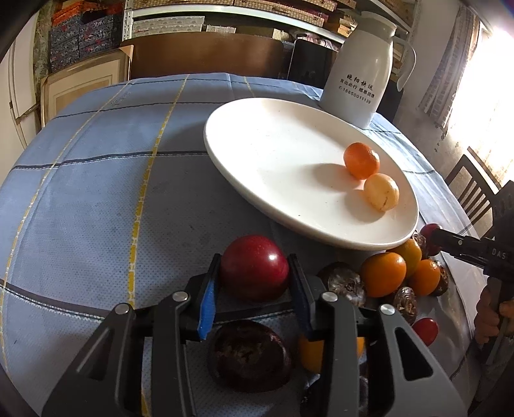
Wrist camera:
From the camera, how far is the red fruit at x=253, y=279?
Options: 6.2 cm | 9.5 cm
9.5 cm

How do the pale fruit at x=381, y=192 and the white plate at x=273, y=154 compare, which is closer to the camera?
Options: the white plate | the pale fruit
the pale fruit

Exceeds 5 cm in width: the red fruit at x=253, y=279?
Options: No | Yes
No

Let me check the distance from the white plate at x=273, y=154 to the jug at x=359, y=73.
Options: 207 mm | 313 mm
313 mm

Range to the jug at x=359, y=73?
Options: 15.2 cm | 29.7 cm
29.7 cm

